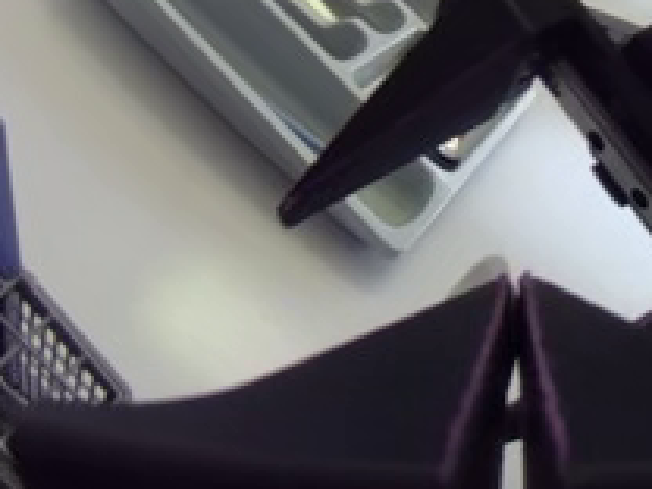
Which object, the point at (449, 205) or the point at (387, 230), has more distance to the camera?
point at (449, 205)

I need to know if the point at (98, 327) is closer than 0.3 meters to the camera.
No

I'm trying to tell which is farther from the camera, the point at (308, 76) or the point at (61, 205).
point at (308, 76)

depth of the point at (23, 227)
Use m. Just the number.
0.40

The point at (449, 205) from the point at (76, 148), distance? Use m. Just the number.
0.28

